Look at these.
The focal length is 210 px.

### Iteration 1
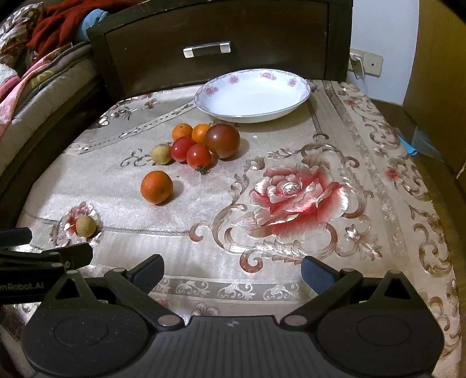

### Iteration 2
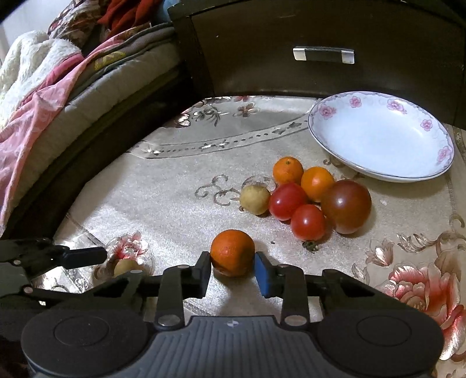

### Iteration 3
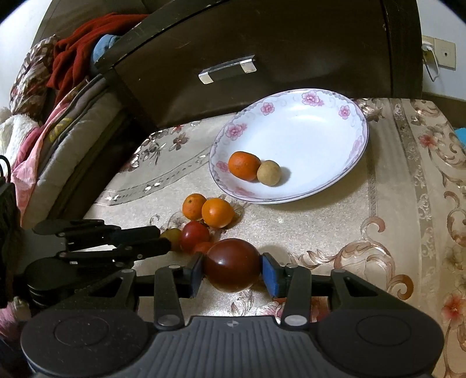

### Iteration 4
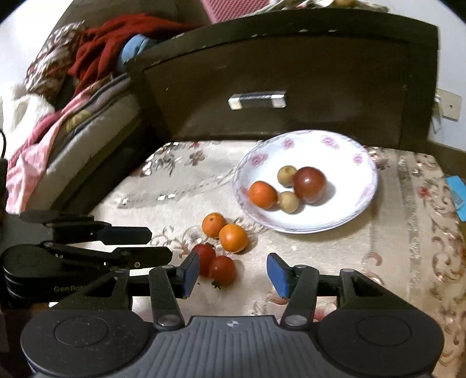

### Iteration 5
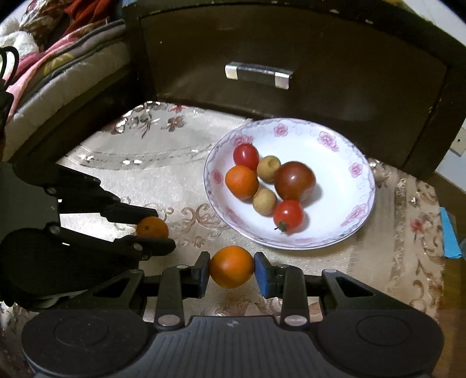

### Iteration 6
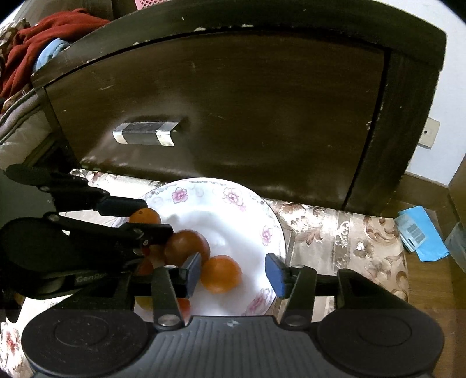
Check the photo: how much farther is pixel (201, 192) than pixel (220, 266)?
68mm
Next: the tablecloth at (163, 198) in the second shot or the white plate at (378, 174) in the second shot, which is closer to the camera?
the white plate
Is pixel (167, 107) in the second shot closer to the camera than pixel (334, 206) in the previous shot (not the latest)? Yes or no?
no
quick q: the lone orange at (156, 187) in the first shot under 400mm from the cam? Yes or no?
yes
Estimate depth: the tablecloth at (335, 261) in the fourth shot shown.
199mm
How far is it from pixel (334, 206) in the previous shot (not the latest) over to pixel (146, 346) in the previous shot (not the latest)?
214mm
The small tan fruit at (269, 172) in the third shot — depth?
209mm
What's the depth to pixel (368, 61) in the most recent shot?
105mm
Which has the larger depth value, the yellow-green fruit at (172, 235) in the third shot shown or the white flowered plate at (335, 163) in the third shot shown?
the yellow-green fruit
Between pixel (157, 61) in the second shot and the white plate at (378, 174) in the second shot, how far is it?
416mm
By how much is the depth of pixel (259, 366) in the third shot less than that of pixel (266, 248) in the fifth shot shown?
161mm
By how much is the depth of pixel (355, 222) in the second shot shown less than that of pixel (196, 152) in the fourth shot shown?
265mm
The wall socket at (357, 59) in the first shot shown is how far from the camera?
555mm
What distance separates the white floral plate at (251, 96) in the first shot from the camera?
336mm
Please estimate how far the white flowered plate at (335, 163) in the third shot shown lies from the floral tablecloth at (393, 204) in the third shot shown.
72mm
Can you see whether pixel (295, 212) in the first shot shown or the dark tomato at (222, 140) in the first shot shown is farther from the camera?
the dark tomato at (222, 140) in the first shot shown
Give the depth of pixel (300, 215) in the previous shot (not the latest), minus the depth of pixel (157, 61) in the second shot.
-148mm
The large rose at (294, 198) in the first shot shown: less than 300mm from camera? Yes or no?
yes
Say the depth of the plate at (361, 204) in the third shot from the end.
198mm
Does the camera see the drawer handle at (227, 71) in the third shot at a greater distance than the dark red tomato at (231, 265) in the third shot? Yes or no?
yes
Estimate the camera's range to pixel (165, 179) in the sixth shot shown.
283mm
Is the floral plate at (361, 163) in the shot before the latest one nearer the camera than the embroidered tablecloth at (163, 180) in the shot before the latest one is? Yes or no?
yes
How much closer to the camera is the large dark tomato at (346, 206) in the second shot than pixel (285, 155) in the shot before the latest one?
119mm
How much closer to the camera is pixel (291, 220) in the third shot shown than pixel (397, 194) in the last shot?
374mm
